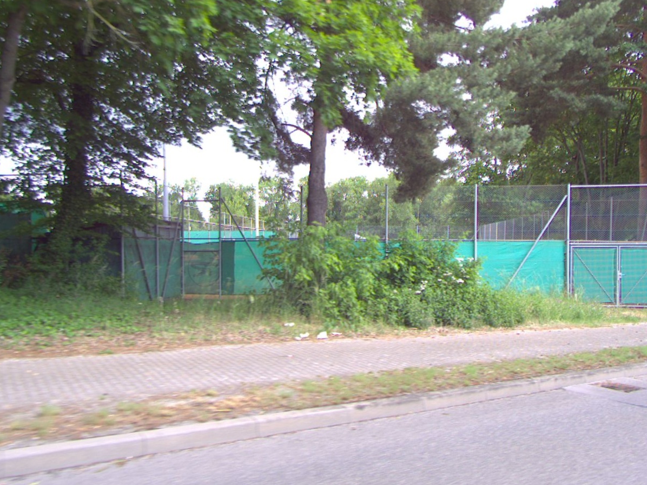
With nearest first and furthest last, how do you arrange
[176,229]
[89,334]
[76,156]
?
[89,334] < [76,156] < [176,229]

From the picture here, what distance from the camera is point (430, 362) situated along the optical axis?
7.41m

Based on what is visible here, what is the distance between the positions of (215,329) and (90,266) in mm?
6222

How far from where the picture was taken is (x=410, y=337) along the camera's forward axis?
946 cm

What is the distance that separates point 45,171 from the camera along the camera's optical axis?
1421 centimetres

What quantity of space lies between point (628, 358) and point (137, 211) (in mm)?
11696

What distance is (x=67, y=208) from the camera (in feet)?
43.7

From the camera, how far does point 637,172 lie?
2298 cm

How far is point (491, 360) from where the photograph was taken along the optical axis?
7.57 metres

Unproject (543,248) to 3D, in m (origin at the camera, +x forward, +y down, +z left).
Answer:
(18.72, 0.22, -7.53)

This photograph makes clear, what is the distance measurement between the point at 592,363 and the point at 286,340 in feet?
14.8

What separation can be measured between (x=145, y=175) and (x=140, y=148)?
5.47 feet

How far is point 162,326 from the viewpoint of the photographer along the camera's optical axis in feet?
29.0

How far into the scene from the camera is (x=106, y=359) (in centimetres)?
655

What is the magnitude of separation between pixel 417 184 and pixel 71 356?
29.4 feet

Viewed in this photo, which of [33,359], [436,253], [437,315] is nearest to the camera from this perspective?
[33,359]

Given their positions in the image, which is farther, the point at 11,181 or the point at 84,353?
the point at 11,181

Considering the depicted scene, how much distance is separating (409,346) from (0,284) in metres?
8.62

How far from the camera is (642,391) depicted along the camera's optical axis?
6741mm

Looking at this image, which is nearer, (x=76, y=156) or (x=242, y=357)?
(x=242, y=357)

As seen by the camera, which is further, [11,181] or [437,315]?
[11,181]

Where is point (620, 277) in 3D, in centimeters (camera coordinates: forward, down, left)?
(1843, 116, -997)

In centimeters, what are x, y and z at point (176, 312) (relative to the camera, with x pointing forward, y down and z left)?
(1051, 135, 296)
